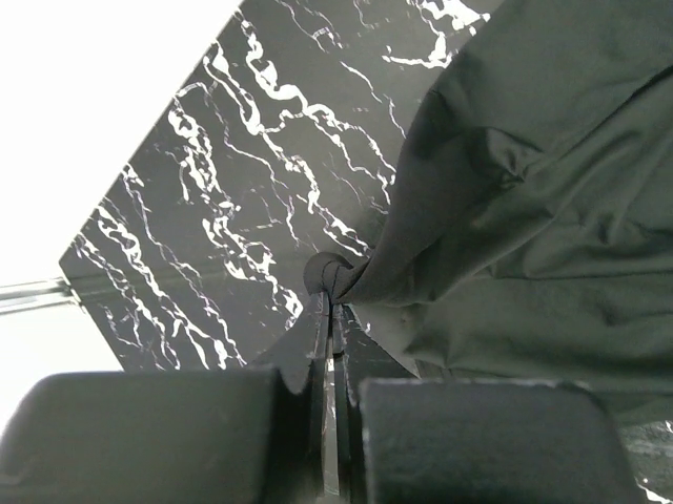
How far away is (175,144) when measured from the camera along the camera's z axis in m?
0.447

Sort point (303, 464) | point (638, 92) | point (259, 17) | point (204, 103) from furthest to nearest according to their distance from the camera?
1. point (204, 103)
2. point (259, 17)
3. point (638, 92)
4. point (303, 464)

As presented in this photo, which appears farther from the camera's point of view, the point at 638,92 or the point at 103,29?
the point at 103,29

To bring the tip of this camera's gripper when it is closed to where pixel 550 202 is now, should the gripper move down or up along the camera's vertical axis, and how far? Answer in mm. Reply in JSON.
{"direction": "up", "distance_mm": 58}

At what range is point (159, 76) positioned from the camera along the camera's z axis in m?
0.413

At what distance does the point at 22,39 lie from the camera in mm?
307

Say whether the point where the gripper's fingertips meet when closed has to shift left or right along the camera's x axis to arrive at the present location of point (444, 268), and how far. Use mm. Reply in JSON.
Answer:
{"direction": "right", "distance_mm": 82}

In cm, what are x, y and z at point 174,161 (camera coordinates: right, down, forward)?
(-18.1, -10.4, 45.0)

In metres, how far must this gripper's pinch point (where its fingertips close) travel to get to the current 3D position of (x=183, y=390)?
0.116

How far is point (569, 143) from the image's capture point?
11.42 inches

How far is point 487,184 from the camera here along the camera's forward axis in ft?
1.018

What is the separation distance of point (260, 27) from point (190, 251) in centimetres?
24.0

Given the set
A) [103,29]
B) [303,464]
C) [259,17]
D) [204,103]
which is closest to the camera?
[303,464]

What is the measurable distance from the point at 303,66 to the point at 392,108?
0.099 meters

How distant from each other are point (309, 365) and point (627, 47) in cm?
33.2

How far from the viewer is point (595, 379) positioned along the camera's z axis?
29.7 cm

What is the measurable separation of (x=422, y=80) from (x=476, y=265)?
0.162m

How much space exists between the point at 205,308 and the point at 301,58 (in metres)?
0.273

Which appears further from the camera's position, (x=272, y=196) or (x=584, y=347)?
(x=272, y=196)

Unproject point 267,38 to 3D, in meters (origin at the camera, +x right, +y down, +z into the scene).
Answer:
(-0.068, -0.211, 0.395)

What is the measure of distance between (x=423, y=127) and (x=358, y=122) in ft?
0.220

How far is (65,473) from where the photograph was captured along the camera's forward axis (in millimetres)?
30

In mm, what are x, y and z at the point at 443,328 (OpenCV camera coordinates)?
(86, 59, 335)

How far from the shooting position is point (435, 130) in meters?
0.322

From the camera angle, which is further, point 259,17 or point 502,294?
point 259,17

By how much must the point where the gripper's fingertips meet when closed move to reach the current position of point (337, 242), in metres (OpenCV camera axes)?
(0.001, -0.032, 0.231)

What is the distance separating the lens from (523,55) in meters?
0.307
